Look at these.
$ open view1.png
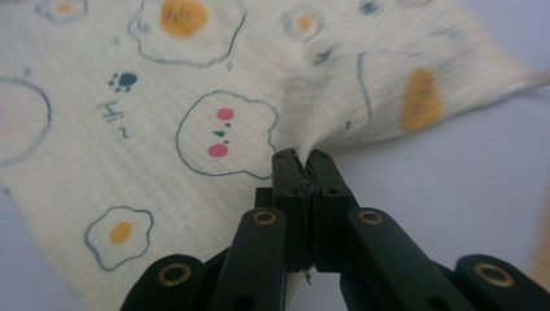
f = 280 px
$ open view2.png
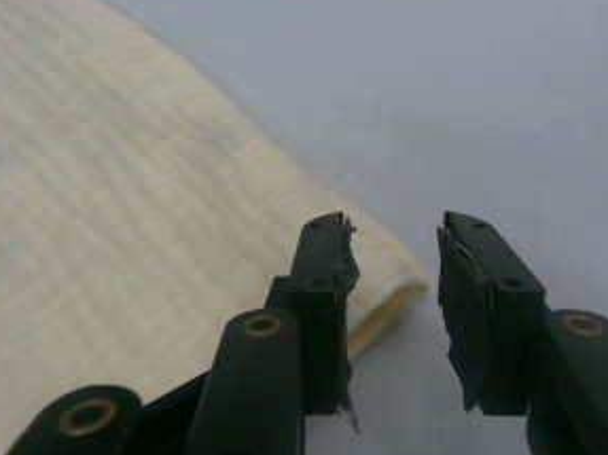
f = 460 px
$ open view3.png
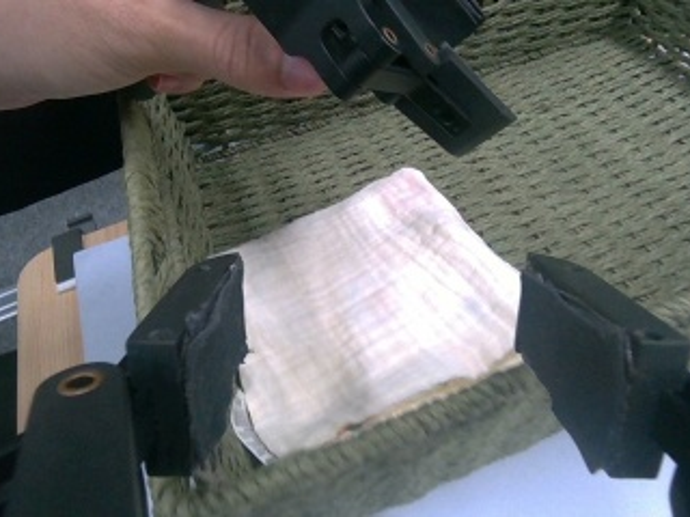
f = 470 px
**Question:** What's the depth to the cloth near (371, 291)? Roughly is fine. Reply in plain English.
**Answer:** Depth: 244 millimeters.

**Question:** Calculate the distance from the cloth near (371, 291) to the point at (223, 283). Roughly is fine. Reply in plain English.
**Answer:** I get 162 millimeters.

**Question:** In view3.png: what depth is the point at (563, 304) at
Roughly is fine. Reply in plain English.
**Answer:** The point at (563, 304) sits about 84 millimeters away.

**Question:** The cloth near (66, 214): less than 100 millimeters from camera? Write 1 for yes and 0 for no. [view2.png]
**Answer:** 0

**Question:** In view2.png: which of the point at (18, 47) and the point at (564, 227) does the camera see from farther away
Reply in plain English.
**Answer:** Farther: the point at (18, 47)

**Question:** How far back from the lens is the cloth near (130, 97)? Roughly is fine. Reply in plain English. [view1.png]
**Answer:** Depth: 165 millimeters.

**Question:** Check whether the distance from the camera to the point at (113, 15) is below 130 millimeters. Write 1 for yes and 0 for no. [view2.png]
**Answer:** 0

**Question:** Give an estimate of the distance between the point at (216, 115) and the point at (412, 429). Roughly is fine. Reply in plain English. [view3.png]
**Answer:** I'd say 269 millimeters.

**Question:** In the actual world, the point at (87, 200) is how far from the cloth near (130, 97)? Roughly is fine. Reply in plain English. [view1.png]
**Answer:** The distance is about 62 millimeters.

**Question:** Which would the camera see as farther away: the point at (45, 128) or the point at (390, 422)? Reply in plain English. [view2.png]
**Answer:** Looks like the point at (45, 128).

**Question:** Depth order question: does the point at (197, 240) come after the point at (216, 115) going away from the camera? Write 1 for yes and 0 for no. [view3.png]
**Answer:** 0

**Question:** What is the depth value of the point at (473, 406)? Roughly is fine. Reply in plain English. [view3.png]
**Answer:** Looks like 115 millimeters.

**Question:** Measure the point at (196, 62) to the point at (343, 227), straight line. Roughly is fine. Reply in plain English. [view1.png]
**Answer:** Just about 145 millimeters.

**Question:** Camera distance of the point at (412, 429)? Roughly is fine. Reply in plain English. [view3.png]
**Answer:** The depth is 112 millimeters.

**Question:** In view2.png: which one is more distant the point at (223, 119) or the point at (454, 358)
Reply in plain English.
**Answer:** The point at (223, 119) lies farther out.

